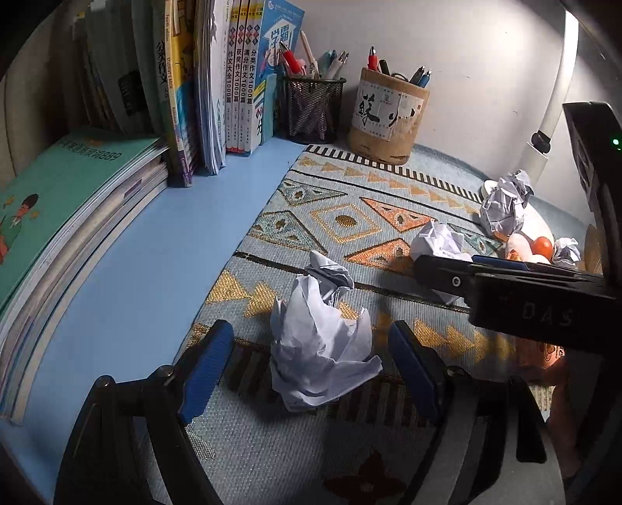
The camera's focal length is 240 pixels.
Can you estimate how far point [234, 195] is from point [399, 429]?
[a] 0.231m [b] 0.056m [c] 0.028m [d] 0.114m
a
Can you estimate how far point [418, 138] is from point [464, 157]?
[a] 0.093m [b] 0.015m [c] 0.051m [d] 0.028m
a
Can you estimate how far point [260, 151] is from point [256, 374]?
[a] 0.528m [b] 0.268m [c] 0.377m [d] 0.741m
b
Which has more distance from the camera: point [256, 374] or point [295, 321]?
[a] point [256, 374] [b] point [295, 321]
a
Tell me the distance from the viewpoint to point [399, 429].
[a] 0.180m [b] 0.054m [c] 0.327m [d] 0.099m
d
Does point [260, 151] lie farther from the camera than point [418, 138]?
[a] No [b] Yes
a
What's the range from the camera to point [464, 157]?
[a] 0.328m [b] 0.625m
a
For this image, determine the depth of point [234, 195].
[a] 0.089m [b] 0.057m [c] 0.139m [d] 0.218m
d
